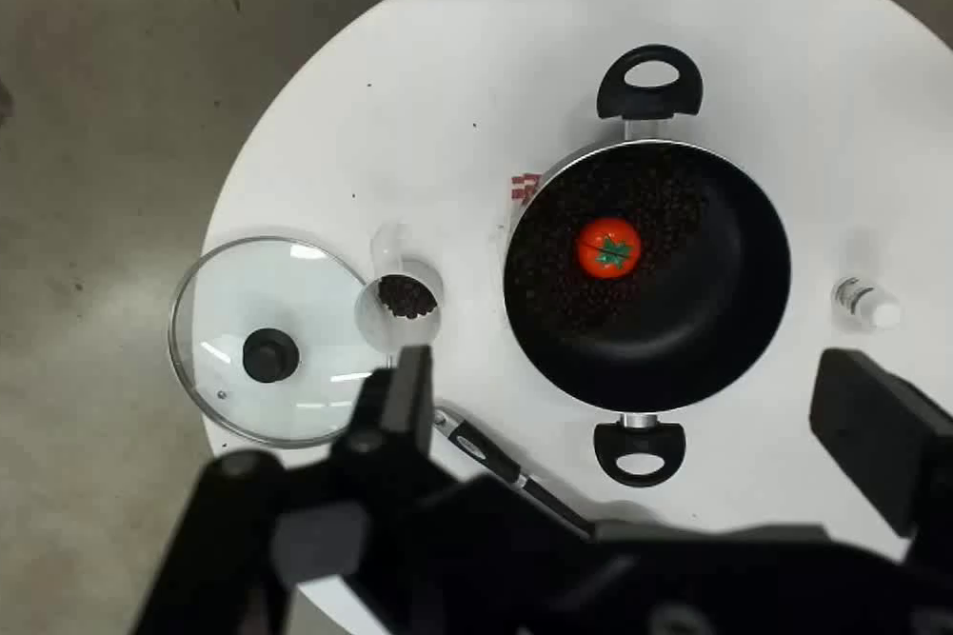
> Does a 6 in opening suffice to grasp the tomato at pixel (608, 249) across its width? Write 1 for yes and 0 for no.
1
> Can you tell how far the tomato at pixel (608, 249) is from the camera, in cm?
About 68.7 cm.
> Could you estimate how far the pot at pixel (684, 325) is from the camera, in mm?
Looks like 695 mm.
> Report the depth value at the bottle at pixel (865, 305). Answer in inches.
Somewhere near 24.9 in.
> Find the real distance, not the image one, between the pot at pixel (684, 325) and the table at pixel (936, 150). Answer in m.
Somewhere around 0.281 m.
